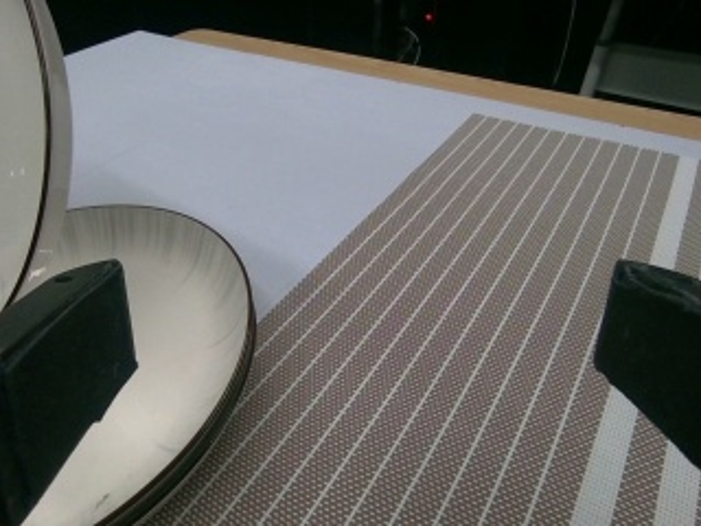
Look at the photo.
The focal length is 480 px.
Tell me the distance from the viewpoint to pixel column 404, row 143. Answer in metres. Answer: 0.371
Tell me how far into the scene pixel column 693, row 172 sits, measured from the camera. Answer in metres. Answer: 0.328
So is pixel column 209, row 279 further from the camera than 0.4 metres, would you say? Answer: no
